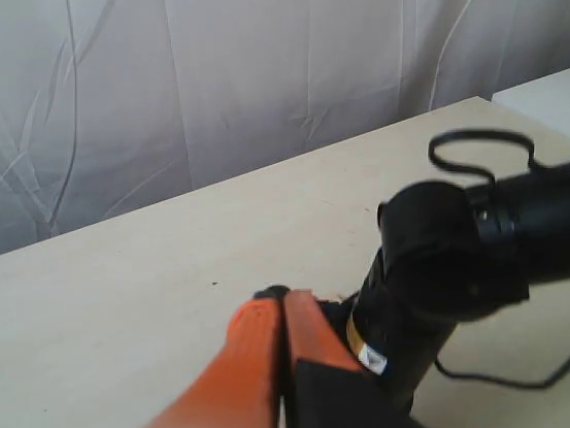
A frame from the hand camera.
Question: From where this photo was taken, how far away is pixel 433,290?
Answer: about 29.5 centimeters

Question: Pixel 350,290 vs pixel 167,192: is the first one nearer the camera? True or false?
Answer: true

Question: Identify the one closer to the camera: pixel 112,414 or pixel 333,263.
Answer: pixel 112,414

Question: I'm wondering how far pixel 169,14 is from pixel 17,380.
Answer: about 52.5 centimeters

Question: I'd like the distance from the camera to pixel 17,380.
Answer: about 53.7 centimeters

